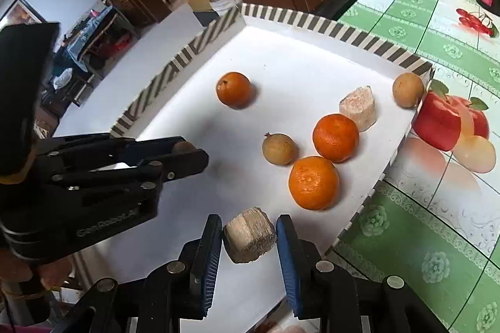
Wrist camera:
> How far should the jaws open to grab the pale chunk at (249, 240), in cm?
2.7 cm wide.
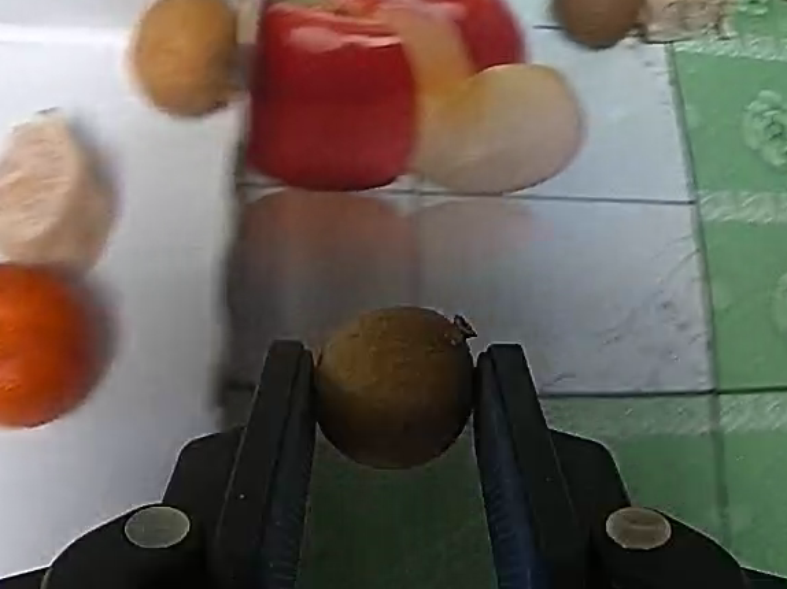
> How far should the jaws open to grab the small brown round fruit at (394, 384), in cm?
2.1 cm wide.
